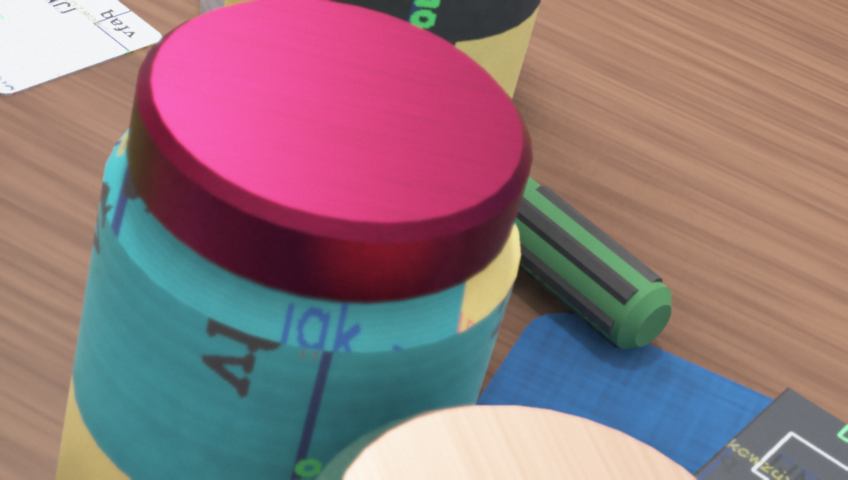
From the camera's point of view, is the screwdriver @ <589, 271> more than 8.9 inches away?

yes

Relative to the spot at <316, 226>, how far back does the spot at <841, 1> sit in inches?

about 14.8 inches

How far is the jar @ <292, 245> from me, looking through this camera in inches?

about 11.6 inches

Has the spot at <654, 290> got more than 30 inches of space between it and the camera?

no

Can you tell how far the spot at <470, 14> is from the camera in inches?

about 16.6 inches

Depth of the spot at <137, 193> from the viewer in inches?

about 12.2 inches

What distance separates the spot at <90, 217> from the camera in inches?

about 19.9 inches

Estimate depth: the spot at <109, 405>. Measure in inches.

about 12.8 inches

